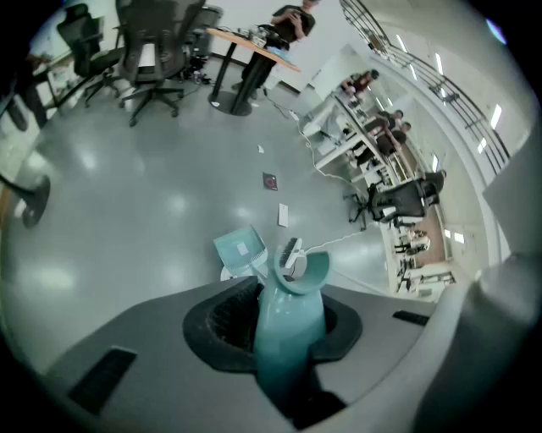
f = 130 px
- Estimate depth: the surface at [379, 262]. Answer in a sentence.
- Its depth is about 2.08 m.
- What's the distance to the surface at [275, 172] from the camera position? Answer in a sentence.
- I'd say 1.28 m.
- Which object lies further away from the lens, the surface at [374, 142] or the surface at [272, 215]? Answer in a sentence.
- The surface at [374, 142] lies farther out.
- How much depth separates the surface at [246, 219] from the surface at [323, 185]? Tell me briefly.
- Just about 0.71 m.
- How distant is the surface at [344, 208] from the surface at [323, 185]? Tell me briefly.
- Around 0.53 m, point to point.
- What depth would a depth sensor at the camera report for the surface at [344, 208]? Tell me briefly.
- Close to 1.81 m.
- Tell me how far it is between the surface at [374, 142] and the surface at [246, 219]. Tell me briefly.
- Roughly 2.34 m in a straight line.
